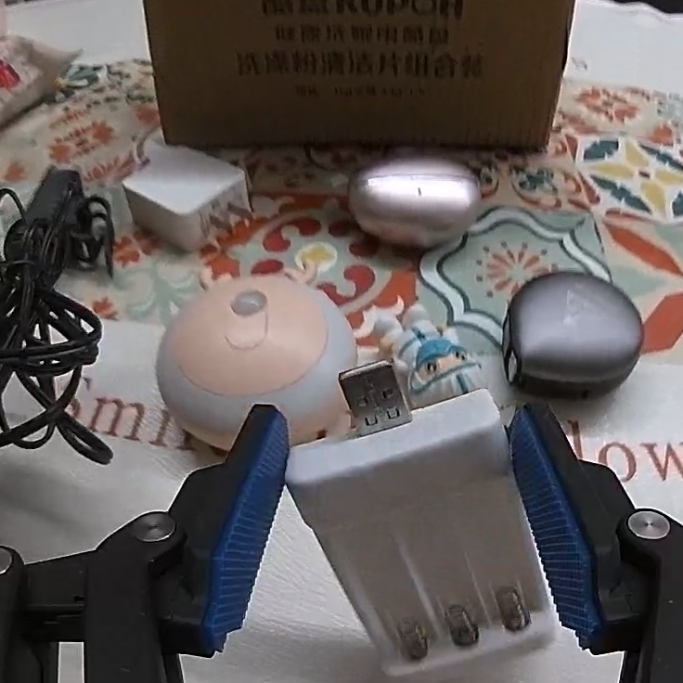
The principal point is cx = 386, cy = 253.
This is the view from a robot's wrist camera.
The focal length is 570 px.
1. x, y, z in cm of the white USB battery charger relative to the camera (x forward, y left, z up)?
(10.7, -0.8, -5.5)
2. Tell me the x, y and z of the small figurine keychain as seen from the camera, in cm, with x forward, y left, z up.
(18.4, -1.1, -2.9)
